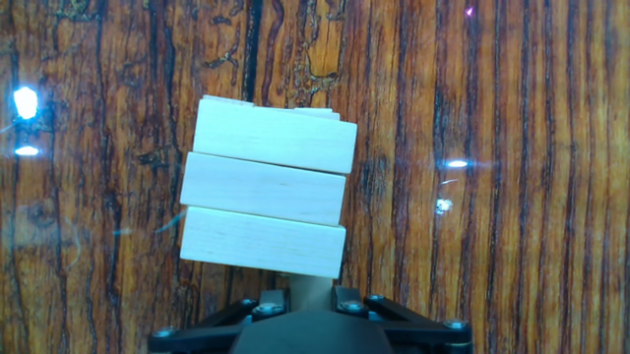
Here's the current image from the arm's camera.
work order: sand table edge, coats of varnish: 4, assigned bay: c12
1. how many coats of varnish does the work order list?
4 coats
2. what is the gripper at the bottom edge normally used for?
it's normally used to grab and hold things so they can be picked up and moved.
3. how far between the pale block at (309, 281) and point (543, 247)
Approx. 19.2cm
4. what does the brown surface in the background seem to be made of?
wood, with a shiny finish
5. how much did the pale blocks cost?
can't tell from the photo
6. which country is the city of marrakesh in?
morocco
